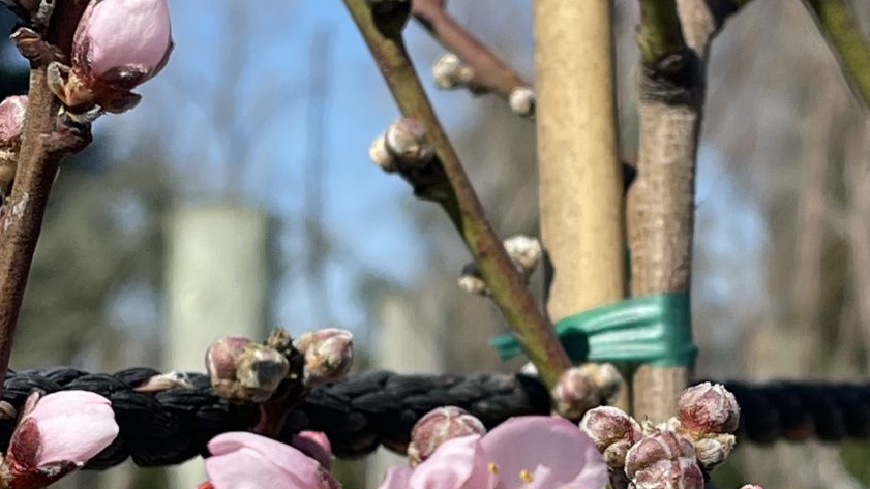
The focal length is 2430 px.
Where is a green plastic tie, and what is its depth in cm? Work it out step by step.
Pixel: (624, 333)
Endpoints: (491, 344), (691, 328)
Apparent size = sqrt((691 - 491)**2 + (344 - 328)**2) = 201 px
Physical size ~ 3.7 cm
Distance from the camera = focal length * physical size / apparent size = 2430 * 3.7 / 201 = 44.7 cm
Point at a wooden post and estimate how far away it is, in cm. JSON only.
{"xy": [570, 289], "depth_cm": 47.4}
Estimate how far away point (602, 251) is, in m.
0.470
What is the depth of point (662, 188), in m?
0.455
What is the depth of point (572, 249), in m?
0.473
